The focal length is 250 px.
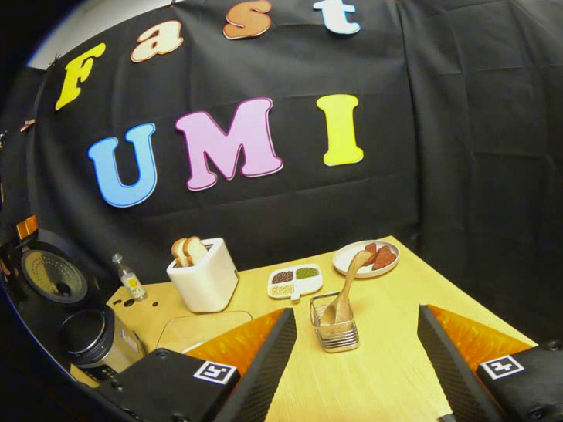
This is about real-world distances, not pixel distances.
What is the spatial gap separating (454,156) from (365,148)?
0.383 metres

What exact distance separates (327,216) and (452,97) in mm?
782

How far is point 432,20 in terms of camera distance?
67.0 centimetres

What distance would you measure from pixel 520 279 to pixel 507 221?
0.985 ft

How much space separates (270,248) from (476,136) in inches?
37.68

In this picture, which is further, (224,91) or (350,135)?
(350,135)

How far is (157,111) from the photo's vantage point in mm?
775

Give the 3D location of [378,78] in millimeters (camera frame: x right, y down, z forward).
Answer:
(384, -665, 881)

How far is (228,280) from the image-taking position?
0.720m

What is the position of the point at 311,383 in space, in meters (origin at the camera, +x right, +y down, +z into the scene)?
(0.022, 0.345, 0.336)

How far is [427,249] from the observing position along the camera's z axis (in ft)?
3.432

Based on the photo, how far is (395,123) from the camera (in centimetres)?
93.4

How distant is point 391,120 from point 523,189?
64.5cm

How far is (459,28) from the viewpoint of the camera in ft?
1.884

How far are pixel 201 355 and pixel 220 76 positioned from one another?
95.4 centimetres

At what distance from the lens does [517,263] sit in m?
0.618

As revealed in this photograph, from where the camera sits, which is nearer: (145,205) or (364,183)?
(145,205)

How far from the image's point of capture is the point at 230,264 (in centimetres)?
77.2

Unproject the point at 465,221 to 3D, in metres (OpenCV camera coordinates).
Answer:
(0.761, 0.061, 0.835)

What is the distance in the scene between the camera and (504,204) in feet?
2.112

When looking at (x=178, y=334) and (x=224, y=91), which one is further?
(x=224, y=91)
